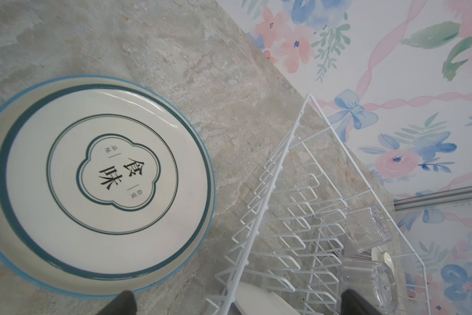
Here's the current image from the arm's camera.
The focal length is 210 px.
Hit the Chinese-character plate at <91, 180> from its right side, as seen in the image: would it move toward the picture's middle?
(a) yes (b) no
b
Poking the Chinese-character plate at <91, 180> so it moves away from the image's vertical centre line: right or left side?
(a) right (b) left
a
